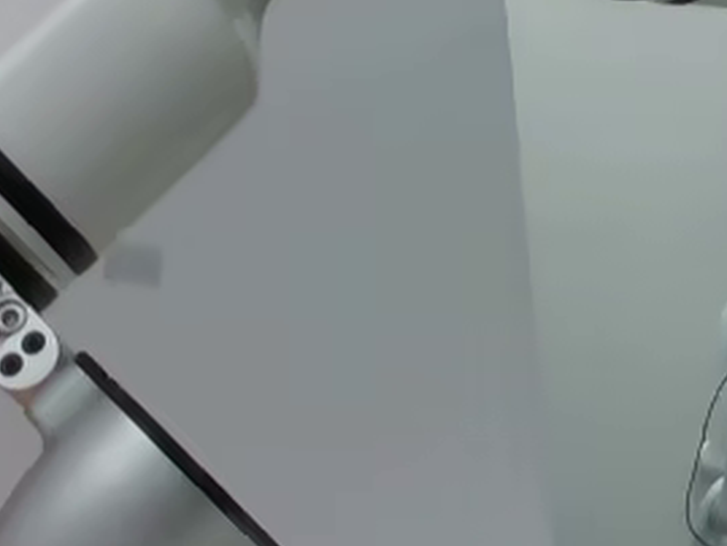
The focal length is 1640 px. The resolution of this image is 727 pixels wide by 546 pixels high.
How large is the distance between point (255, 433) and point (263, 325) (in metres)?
0.056

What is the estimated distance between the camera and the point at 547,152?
255.3 cm

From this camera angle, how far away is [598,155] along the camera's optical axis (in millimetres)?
2543

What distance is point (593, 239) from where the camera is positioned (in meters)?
2.552

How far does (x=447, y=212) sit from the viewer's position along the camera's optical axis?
82.7 cm

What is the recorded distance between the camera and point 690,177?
252.8 cm

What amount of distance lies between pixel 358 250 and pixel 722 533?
1.253m

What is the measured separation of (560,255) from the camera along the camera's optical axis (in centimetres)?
255.9

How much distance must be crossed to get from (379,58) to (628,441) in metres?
1.821

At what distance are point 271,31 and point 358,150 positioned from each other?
0.075 m

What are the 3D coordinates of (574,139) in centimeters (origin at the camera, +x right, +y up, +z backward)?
(32.6, 20.7, -254.6)

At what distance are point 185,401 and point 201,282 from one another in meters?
0.062

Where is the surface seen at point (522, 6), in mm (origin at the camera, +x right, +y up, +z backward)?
(245, 410, -2534)

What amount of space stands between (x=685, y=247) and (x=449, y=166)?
1.767 meters

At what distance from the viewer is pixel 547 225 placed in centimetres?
255.9

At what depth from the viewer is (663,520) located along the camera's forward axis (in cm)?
256.2

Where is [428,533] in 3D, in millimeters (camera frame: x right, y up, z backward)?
(33, -133, -835)

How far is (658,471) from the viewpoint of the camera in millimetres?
2560
